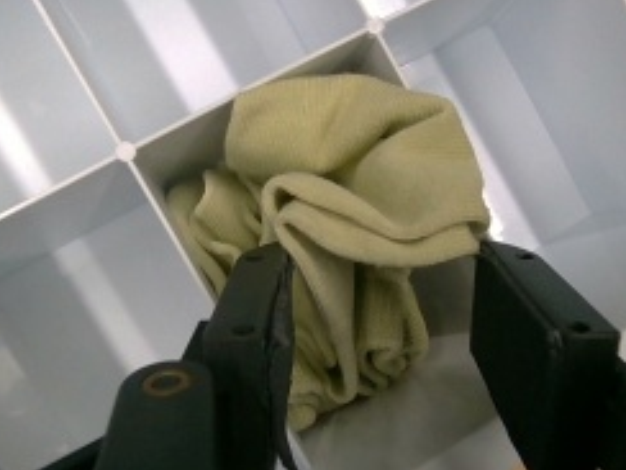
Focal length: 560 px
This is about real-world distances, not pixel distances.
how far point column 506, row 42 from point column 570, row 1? 1.3 inches
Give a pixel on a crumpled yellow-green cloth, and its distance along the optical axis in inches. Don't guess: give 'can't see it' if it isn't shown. column 347, row 211, 3.6 inches
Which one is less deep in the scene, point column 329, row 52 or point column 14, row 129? point column 329, row 52
